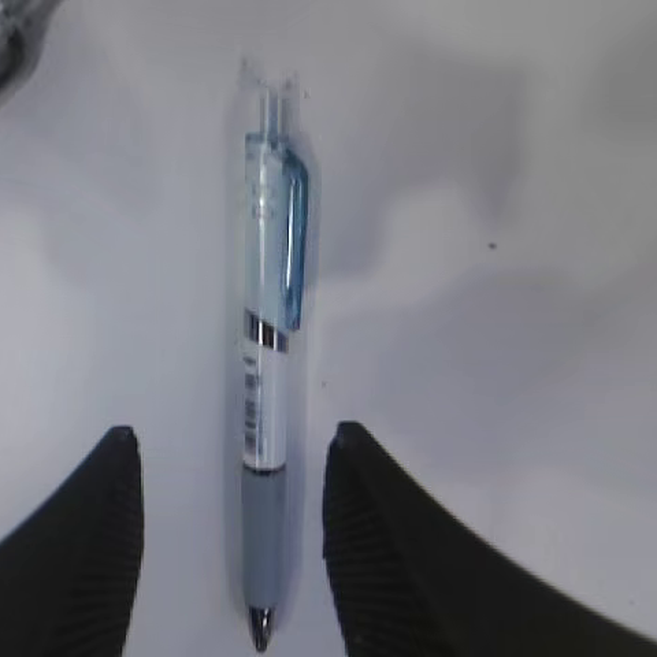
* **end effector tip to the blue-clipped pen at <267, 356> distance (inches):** 2
